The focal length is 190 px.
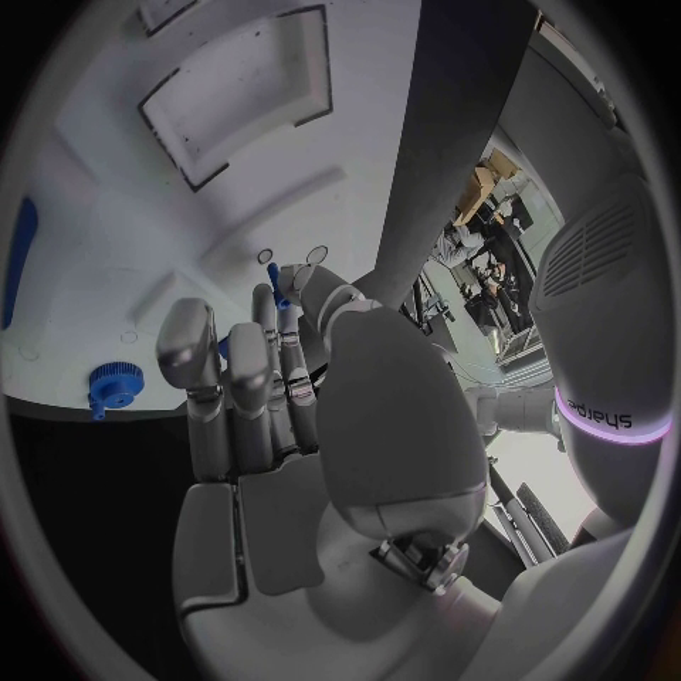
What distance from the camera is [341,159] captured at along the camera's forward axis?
0.103 m

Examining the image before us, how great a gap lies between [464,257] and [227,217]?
9.004 feet

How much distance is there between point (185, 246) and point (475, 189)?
2273 mm

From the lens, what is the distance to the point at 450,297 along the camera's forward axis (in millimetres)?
2757

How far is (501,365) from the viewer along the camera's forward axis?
2.565 meters

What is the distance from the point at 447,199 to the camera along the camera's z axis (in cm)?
21.3

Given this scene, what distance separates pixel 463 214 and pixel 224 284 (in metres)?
2.332

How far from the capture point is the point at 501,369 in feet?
8.488

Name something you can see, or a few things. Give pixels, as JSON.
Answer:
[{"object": "small blue peg", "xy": [275, 281]}]

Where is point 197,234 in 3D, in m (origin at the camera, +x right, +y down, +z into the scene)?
(-0.083, -0.051, 0.090)

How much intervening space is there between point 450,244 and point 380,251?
103.74 inches

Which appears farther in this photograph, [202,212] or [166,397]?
[166,397]

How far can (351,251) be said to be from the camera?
0.652 ft

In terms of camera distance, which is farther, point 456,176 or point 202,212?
point 456,176

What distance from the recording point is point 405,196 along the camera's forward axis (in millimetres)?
174

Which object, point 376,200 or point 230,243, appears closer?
point 230,243

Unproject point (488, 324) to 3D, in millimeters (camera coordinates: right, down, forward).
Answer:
(2458, -207, 2489)

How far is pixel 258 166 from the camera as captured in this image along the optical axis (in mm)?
81
